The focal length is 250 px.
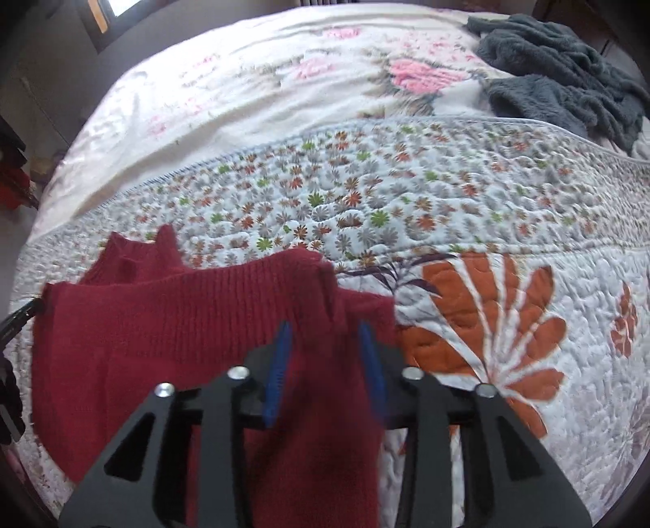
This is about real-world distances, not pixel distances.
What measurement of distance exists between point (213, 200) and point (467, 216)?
0.239 m

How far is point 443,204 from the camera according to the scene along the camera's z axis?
17.2 centimetres

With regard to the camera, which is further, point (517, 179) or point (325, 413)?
point (517, 179)

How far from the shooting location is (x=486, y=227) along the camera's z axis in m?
0.164

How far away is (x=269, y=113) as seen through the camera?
0.281 m

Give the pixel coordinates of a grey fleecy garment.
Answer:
(561, 73)

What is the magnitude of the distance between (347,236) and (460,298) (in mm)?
93

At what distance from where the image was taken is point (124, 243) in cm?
22.2

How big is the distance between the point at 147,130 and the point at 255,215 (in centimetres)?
36.9

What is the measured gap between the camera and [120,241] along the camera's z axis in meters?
0.220

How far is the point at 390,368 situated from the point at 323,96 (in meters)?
0.320

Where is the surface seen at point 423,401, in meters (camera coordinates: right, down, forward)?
(0.029, 0.041, 0.063)

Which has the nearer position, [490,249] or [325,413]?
[325,413]

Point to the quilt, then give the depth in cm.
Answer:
(447, 195), 17.5 cm

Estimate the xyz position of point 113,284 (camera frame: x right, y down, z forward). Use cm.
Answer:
(-22.6, 1.9, 19.4)

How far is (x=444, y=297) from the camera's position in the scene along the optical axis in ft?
0.475

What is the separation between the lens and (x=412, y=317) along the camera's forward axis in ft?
0.496

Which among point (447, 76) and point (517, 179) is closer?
point (517, 179)

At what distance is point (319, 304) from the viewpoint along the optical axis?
15.0 cm
